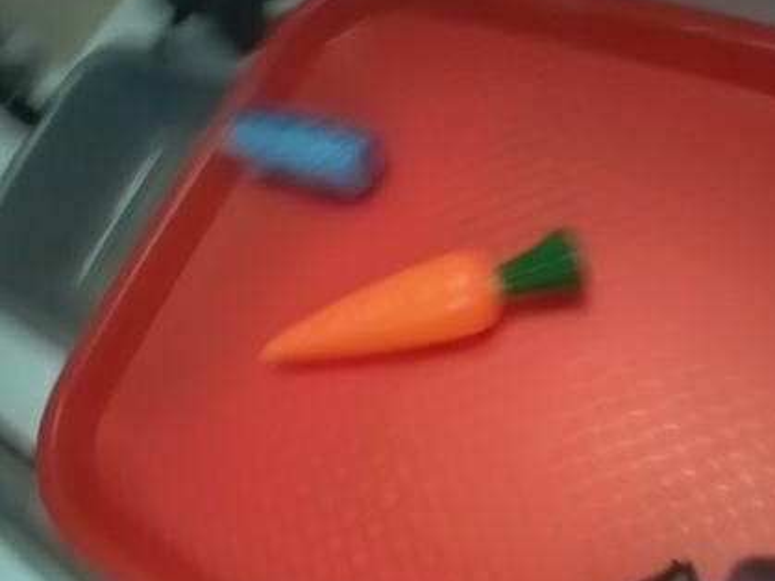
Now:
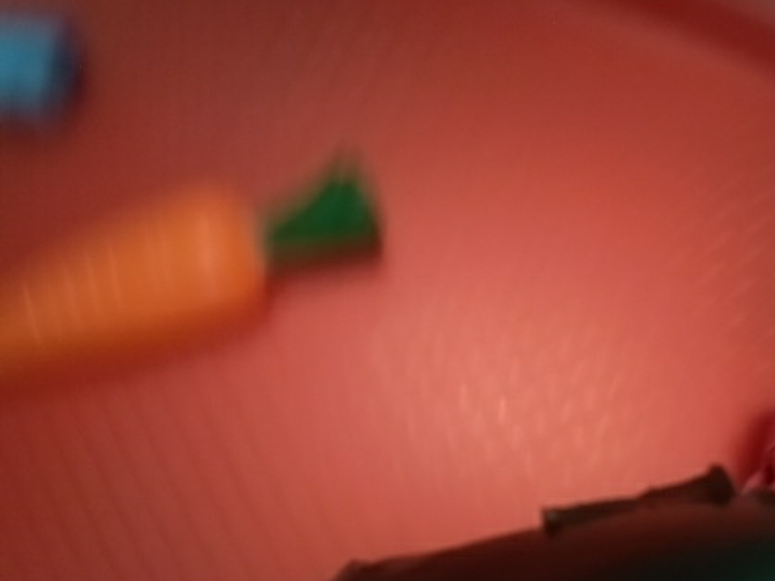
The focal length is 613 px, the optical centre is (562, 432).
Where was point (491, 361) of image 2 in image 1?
[664, 389]
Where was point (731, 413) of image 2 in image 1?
out of view
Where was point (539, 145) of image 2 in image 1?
[719, 215]
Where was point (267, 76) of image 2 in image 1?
[510, 167]
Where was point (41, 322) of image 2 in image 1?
[338, 336]
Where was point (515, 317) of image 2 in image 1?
[688, 354]
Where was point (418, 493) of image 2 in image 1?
[594, 491]
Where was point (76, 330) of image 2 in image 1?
[361, 343]
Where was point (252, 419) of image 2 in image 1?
[474, 420]
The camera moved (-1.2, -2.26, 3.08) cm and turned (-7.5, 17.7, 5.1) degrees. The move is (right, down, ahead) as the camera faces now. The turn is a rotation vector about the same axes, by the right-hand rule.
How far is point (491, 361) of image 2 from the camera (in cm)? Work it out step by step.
In image 1: (664, 389)
Lens distortion: small
Corrected for the turn = (664, 389) rotated by (7.5, -17.7, -5.1) degrees = (465, 306)
Shift in y = 306 - 361 = -55 px
Pixels from centre = 306 - 432 = -126 px
Depth = (focal length · move down - pixels from centre · move ahead) / shift = (613 · (-2.26) - (-126) · 3.08) / (-55) = (-1385.38 - (-388.08)) / (-55) = -997.3 / (-55) = 18.1 cm
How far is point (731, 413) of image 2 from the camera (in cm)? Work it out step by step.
In image 1: out of view, so can't triangulate
Estimated depth ≈ 18.9 cm
